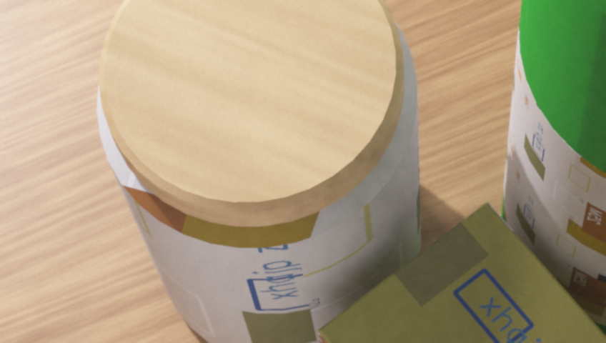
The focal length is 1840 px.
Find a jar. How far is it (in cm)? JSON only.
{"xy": [264, 156], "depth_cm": 47.7}
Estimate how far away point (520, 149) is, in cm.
50.5
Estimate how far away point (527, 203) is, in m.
0.52
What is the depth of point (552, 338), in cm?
51.3
